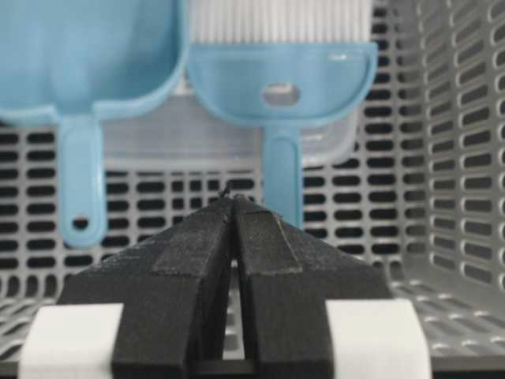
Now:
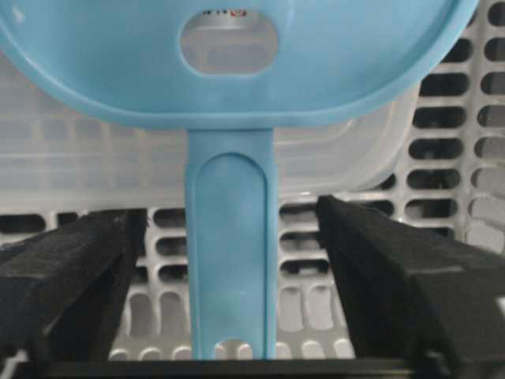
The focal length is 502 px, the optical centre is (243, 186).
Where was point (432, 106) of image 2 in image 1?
[376, 156]
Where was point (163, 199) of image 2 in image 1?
[251, 163]
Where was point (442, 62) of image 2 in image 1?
[378, 135]
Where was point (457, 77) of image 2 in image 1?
[387, 142]
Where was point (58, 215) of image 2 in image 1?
[173, 217]
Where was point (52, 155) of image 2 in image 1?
[204, 144]
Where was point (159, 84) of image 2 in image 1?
[254, 110]
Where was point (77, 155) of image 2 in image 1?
[215, 144]
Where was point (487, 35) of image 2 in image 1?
[398, 120]
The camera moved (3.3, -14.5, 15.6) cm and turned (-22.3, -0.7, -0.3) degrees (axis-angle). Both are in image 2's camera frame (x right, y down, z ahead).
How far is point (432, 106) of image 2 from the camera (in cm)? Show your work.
In image 1: (376, 156)
Lens distortion: small
Without the rotation = (376, 156) rotated by (22.3, 0.7, 0.3) degrees = (398, -55)
Parallax in y = -55 − 106 = -161 px
Pixels from centre = -55 − 186 = -241 px
Depth = (focal length × move down − pixels from centre × move ahead) ÷ parallax = (502 × (-14.5) − (-241) × 15.6) ÷ (-161) = (-7279 − (-3759.6)) ÷ (-161) = -3519.4 ÷ (-161) = 21.9 cm
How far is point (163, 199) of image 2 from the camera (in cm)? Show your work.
In image 1: (251, 163)
Lens distortion: small
Without the rotation = (251, 163) rotated by (22.3, 0.7, 0.3) degrees = (259, -47)
Parallax in y = -47 − 199 = -246 px
Pixels from centre = -47 − 186 = -233 px
Depth = (focal length × move down − pixels from centre × move ahead) ÷ parallax = (502 × (-14.5) − (-233) × 15.6) ÷ (-246) = (-7279 − (-3634.8)) ÷ (-246) = -3644.2 ÷ (-246) = 14.8 cm
